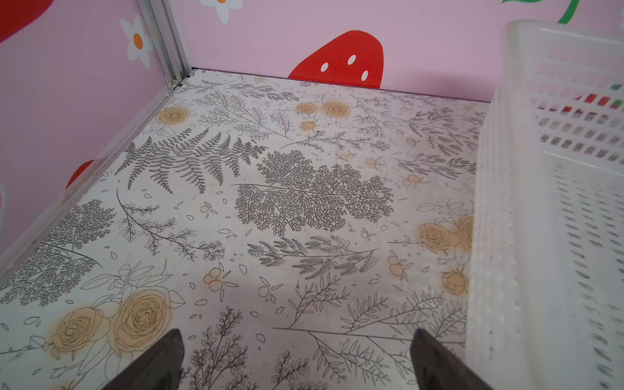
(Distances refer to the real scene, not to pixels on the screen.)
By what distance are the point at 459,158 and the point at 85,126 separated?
1.429 ft

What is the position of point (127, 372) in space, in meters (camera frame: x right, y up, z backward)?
(-0.057, -0.051, -0.065)

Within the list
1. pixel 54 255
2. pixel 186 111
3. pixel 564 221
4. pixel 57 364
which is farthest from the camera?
pixel 186 111

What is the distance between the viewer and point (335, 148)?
0.276 metres

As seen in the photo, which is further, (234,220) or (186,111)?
(186,111)

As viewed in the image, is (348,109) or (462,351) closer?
(462,351)

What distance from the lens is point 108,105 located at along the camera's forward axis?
0.953ft

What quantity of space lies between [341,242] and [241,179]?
118 millimetres

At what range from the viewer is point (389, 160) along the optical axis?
0.269 m

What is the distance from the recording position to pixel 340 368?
14.2 cm

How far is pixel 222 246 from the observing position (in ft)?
0.620

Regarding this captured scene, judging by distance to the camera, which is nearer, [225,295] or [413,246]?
[225,295]

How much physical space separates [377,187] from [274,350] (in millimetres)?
167

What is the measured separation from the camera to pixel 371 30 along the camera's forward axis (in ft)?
1.182

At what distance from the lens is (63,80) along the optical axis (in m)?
0.241

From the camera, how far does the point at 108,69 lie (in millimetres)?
291

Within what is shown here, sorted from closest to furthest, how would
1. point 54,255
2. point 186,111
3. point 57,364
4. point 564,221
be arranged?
point 57,364 → point 54,255 → point 564,221 → point 186,111

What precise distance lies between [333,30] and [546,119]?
286mm

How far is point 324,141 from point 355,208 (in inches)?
3.86

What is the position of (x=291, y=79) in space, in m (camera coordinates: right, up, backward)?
(-0.038, 0.185, -0.410)

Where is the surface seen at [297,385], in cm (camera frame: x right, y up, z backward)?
(-0.9, -10.9, -13.5)

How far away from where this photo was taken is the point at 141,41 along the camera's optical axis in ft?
1.112

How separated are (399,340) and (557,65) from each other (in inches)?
11.55
